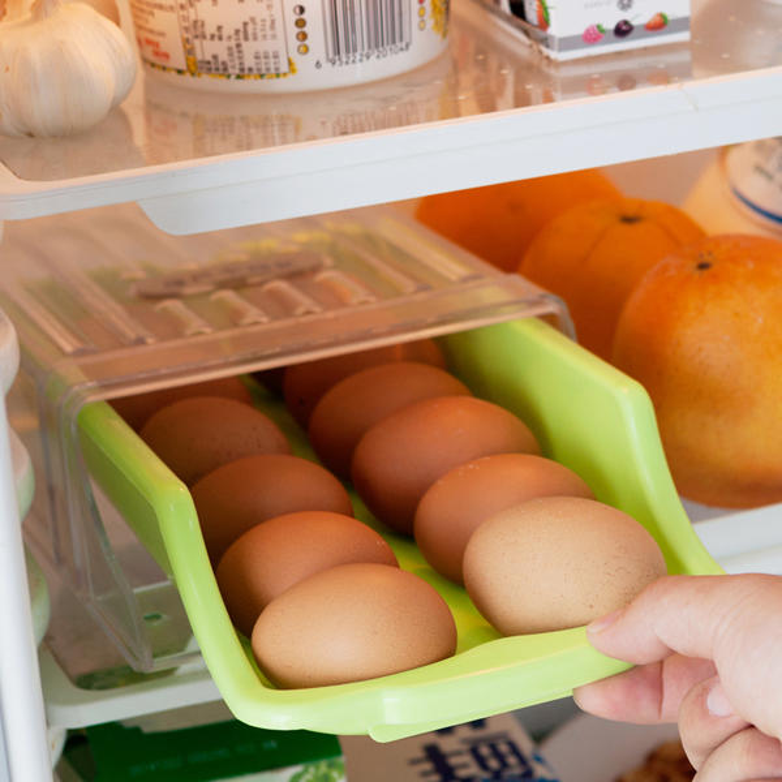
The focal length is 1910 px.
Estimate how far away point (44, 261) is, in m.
0.67
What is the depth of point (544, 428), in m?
0.61
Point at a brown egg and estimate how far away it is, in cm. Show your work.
Pixel: (351, 628)
Edges: (252, 641), (450, 613)
Size in pixels = sqrt((450 - 252)^2 + (641 - 613)^2) = 200 px
Real size: about 5.3 cm
Depth = focal length * real size / size in pixels = 1910 * 5.3 / 200 = 50.6 cm
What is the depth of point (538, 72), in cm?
54.9
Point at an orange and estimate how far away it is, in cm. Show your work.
Pixel: (507, 211)
Edges: (421, 222), (614, 188)
Size in pixels = sqrt((614 - 421)^2 + (222 - 188)^2) = 196 px
Real size: about 7.8 cm
Depth = focal length * real size / size in pixels = 1910 * 7.8 / 196 = 76.0 cm
